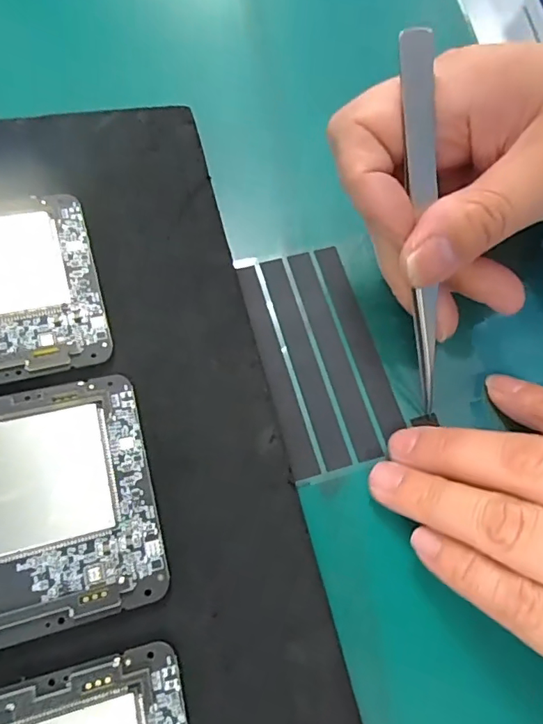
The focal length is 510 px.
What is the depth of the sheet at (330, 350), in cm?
20.2
